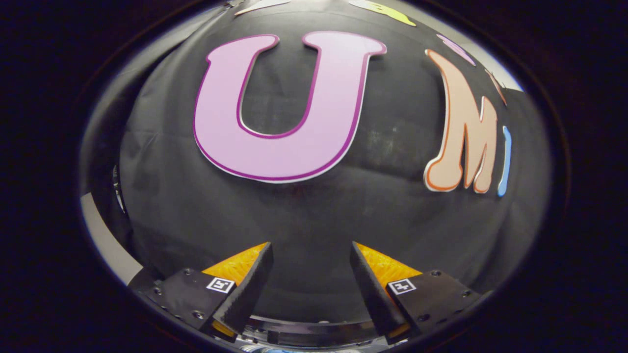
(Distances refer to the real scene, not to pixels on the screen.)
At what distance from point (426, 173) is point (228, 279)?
0.854 ft

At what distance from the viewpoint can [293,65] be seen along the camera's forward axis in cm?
17.5

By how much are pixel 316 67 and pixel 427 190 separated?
0.29 metres

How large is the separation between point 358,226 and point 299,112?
0.745ft

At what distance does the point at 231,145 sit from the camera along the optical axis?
21.4 cm

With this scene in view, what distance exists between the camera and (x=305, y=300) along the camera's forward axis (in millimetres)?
341

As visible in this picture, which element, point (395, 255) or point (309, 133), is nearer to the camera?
point (309, 133)

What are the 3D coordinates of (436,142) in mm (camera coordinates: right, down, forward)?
(201, -79, 212)

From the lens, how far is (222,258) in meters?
0.29

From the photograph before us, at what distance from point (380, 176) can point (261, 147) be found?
0.598 feet

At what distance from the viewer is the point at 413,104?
0.19 meters

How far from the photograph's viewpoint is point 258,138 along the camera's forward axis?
0.21m

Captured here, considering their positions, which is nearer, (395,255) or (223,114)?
(223,114)

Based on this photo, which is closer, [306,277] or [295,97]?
[295,97]

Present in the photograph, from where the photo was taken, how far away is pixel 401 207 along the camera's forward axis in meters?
0.25

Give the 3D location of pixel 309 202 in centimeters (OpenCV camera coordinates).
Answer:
(-1.4, 3.5, 24.5)

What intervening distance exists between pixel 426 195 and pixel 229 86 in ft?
1.31

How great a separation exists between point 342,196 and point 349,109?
0.476 ft

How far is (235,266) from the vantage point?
0.09m

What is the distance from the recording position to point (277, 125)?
0.677 feet

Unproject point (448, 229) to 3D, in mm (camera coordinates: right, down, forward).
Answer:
(321, 131, 284)
